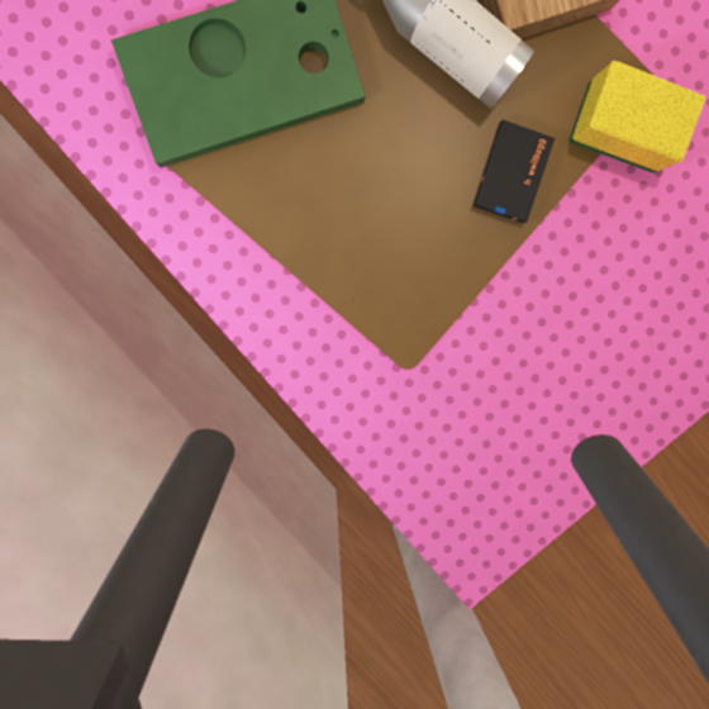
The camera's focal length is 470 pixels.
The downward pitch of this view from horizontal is 84 degrees.
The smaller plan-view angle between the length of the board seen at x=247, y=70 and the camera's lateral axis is 18 degrees.
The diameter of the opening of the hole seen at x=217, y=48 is 50 mm.
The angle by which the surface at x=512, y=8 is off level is 0 degrees.
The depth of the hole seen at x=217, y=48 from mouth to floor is 8 mm.
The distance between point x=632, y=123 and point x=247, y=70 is 347 mm.
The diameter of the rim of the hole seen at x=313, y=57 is 28 mm.
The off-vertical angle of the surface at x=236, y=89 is 90 degrees.
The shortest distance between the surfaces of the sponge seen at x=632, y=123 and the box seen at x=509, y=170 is 19 mm.
